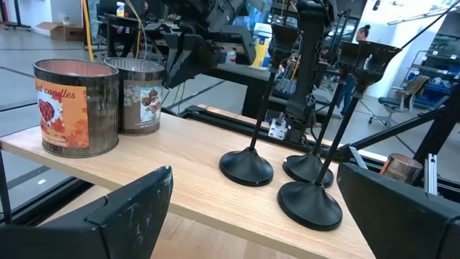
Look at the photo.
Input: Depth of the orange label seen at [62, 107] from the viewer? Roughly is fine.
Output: It's 22 centimetres away.
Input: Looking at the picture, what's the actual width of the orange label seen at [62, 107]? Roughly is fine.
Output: Around 4 centimetres, I'd say.
